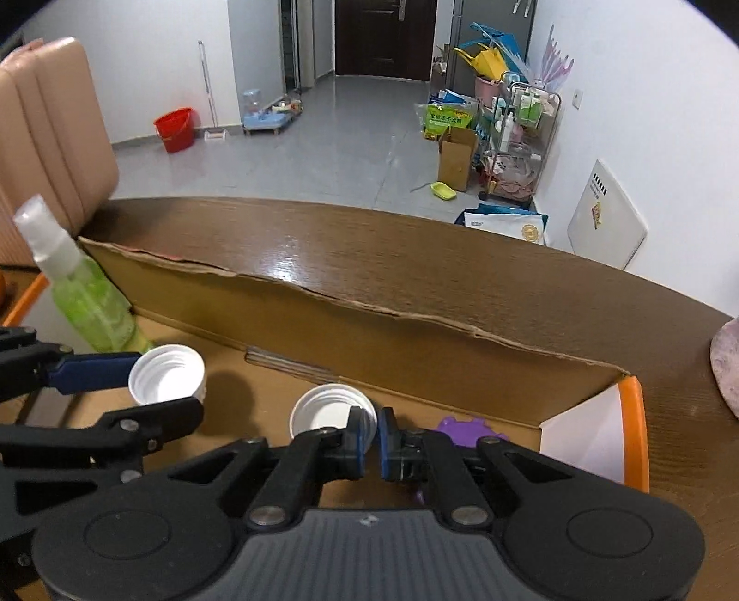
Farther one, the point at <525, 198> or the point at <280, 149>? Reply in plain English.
Of the two, the point at <525, 198> and the point at <280, 149>, the farther is the point at <280, 149>.
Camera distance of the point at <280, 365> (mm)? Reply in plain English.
Looking through the camera, the point at <280, 365> is about 192 mm away.
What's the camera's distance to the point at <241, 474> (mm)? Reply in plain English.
The camera is separated from the point at <241, 474> by 75 mm.
